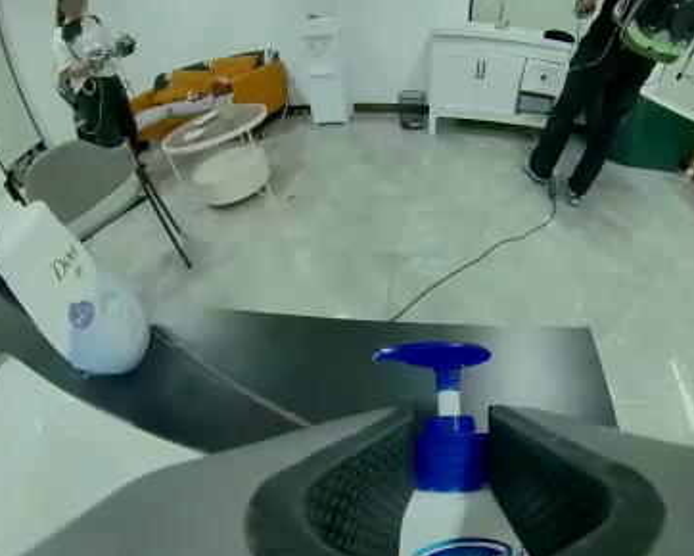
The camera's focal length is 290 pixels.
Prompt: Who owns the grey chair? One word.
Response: Unknown

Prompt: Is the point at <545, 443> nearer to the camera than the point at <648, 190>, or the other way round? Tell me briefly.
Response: The closer one is the point at <545, 443>.

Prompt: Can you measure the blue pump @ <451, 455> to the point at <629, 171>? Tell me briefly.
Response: That's roughly 2.723 meters.

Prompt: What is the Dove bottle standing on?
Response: It is standing on a black tabletop.

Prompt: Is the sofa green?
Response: No, the sofa is orange.

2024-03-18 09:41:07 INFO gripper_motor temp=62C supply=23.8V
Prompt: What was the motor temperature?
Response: The motor temperature was 62 °C.

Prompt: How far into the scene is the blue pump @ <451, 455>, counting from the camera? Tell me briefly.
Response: Roughly 0.097 meters.

